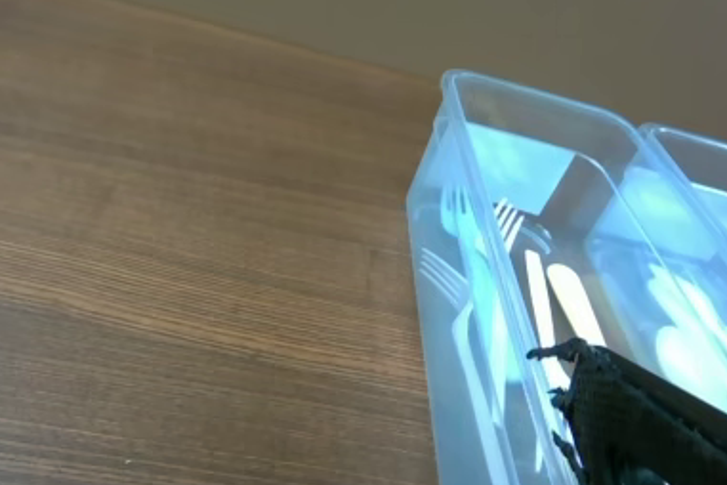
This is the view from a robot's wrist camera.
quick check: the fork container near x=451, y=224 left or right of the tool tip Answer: right
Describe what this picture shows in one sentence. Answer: Clear plastic bins holding white forks and other utensils sit on a brown wood-grain table, with a dark gripper tip reaching in from the lower right.
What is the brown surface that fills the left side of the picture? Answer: It is a wood-grain tabletop.
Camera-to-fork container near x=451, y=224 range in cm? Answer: 32.6
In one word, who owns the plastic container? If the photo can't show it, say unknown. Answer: Unknown
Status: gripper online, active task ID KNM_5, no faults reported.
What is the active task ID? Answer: The task ID is KNM_5.
